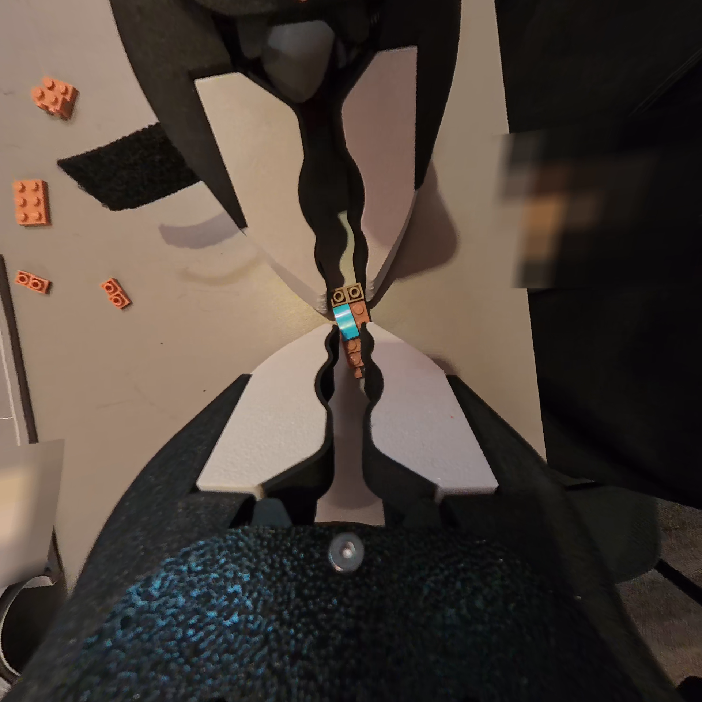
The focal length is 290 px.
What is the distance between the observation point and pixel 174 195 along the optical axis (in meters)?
0.167

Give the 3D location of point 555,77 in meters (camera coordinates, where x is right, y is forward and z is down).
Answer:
(0.122, 0.175, -0.162)

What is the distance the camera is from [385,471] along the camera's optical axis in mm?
68

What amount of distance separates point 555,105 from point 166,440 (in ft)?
1.000

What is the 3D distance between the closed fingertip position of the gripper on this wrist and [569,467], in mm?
224

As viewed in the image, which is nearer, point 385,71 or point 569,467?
point 385,71

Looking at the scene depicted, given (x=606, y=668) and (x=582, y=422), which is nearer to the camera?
(x=606, y=668)

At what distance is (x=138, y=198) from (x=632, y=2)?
0.818 ft

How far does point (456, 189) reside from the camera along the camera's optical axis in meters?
0.164

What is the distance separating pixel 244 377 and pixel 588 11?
0.851ft

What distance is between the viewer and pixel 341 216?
0.545 ft

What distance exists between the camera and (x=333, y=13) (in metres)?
0.081

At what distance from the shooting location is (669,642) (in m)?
1.005

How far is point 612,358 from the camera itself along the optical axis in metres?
0.175

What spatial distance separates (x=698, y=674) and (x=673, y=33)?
184.1cm

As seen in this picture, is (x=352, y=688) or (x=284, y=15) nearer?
(x=352, y=688)

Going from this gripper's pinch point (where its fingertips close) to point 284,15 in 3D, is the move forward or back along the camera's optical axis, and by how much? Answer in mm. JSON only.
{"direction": "back", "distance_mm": 63}

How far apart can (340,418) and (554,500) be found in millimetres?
122

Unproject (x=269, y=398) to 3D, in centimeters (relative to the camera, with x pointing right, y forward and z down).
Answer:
(-2.4, 8.5, 1.4)

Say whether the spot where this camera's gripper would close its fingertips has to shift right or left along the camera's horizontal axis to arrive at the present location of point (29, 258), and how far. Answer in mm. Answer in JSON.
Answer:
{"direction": "left", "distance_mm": 185}

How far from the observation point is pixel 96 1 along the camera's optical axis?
162mm

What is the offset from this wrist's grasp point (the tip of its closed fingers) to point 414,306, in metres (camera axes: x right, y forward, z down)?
(0.037, 0.025, -0.014)

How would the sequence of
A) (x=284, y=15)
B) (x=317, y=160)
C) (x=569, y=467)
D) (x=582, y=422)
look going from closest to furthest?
(x=284, y=15) → (x=317, y=160) → (x=582, y=422) → (x=569, y=467)

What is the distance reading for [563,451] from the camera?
23.3 cm

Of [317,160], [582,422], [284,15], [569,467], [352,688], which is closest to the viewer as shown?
[352,688]

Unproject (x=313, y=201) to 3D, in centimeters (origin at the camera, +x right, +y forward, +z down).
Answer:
(-2.1, 16.6, -8.4)
